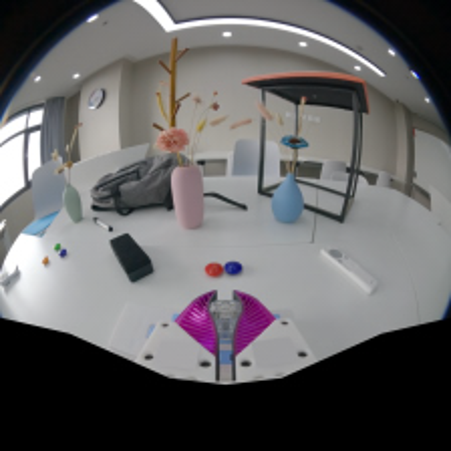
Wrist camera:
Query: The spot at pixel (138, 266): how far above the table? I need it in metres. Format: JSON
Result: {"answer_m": 0.028}
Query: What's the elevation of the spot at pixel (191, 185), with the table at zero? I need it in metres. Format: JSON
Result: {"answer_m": 0.111}
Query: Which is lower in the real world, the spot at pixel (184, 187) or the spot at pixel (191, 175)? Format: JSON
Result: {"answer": "spot at pixel (184, 187)"}
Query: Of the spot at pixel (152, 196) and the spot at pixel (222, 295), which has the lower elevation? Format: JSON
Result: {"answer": "spot at pixel (222, 295)"}
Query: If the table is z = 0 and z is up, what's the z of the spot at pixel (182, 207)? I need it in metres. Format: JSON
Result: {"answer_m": 0.061}
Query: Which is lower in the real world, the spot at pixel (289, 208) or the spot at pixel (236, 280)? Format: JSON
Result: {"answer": "spot at pixel (236, 280)"}
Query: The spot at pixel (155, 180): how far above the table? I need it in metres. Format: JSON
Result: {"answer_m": 0.097}
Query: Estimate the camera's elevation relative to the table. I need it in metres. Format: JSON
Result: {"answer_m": 0.216}
